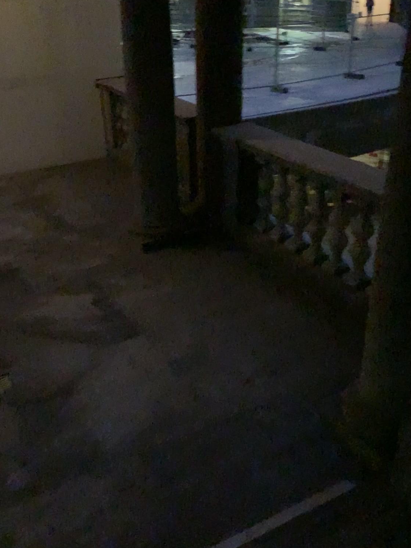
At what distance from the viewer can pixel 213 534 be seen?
262 cm

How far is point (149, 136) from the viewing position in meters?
4.85

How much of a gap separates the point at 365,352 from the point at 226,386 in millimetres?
949

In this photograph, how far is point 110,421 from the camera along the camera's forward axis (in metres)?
3.29

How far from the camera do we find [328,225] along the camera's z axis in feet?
13.9

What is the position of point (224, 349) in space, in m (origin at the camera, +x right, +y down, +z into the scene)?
(0.12, 0.50, 3.88)

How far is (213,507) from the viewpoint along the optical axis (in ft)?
9.07

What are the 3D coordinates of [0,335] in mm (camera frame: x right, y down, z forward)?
(-1429, 432, 4052)

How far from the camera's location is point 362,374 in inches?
120

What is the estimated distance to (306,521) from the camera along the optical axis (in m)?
2.54

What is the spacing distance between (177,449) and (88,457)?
460 mm

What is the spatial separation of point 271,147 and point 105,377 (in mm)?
2176

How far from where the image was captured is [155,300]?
4.44 meters

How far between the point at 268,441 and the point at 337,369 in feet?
2.54

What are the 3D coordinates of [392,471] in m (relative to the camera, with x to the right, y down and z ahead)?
(0.76, 0.81, 2.45)

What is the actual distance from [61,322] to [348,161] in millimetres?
2301

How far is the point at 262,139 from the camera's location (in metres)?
4.66

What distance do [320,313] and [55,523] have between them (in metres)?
2.30
